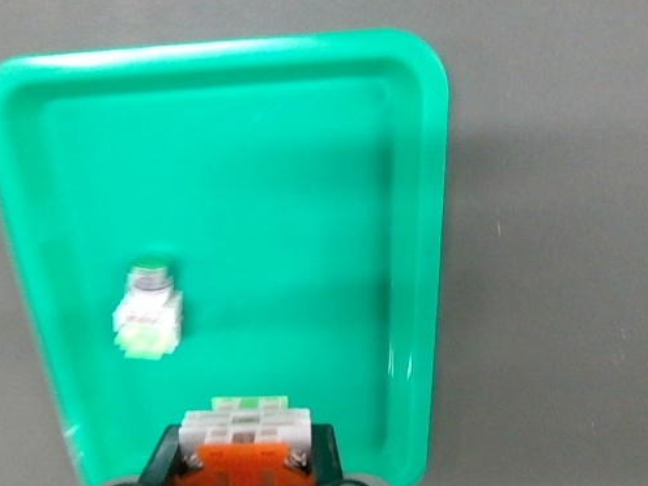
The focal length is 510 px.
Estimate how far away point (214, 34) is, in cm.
28.8
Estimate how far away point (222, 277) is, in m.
0.349
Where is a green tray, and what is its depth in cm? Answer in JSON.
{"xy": [273, 166], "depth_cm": 31.7}
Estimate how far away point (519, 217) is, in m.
0.331
